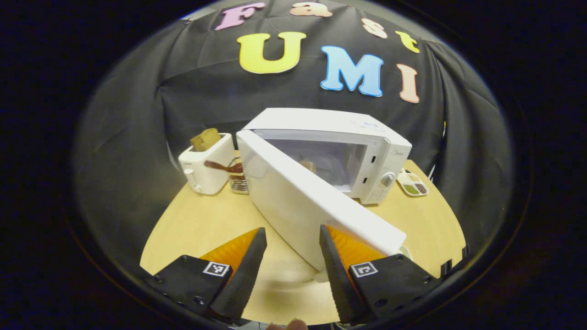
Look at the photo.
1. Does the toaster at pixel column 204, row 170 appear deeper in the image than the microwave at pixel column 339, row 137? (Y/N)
Y.
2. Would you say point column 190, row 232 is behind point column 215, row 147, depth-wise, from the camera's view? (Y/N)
N.
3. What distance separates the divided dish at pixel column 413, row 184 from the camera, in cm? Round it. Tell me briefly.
Depth: 50 cm.
